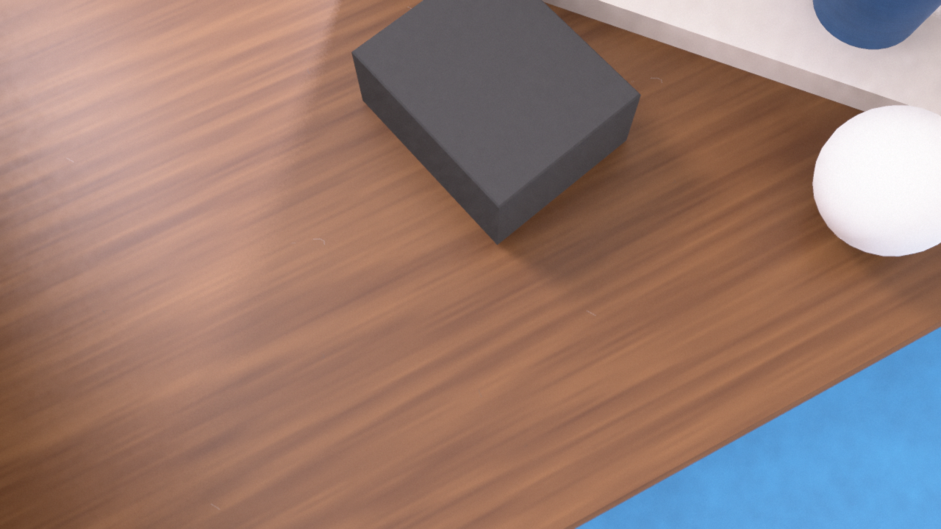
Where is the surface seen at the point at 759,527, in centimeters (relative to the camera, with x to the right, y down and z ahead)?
(30.3, 27.6, 98.8)

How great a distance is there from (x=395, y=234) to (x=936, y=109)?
0.265 metres

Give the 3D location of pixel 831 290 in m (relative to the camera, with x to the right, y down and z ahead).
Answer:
(0.167, 0.012, 0.437)

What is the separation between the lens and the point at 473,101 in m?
0.420

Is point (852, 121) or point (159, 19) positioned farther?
point (159, 19)

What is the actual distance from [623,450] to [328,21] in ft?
0.857

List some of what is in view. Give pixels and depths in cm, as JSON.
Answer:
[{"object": "box", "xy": [495, 102], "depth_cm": 42.0}]

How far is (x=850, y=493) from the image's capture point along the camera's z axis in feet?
3.279

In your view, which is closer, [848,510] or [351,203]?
[351,203]

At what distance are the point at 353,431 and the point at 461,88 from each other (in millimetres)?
160

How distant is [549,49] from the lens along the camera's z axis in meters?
0.429

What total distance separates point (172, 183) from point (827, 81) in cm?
32.3

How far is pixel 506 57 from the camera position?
0.427 m

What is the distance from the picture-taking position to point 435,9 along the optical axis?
17.18 inches

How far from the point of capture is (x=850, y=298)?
43.6cm

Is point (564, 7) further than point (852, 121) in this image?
Yes

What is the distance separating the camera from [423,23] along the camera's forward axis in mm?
434

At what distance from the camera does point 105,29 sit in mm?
488
